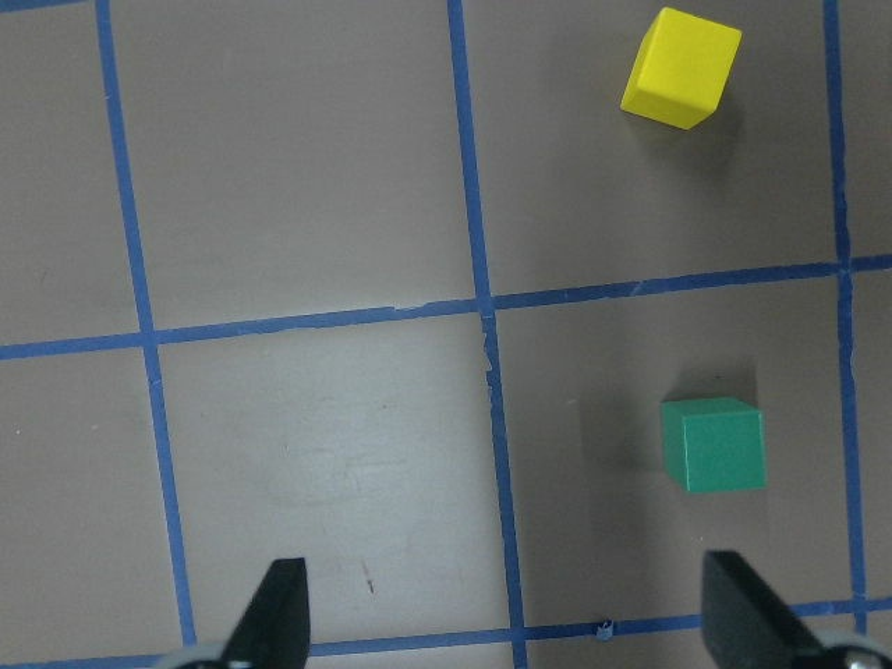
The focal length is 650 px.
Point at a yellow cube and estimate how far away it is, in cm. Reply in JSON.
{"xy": [682, 67], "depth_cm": 38.2}
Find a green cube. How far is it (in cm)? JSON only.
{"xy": [714, 443], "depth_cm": 40.0}
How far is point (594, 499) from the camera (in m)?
0.46
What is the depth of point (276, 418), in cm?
46.3
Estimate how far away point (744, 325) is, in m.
0.44
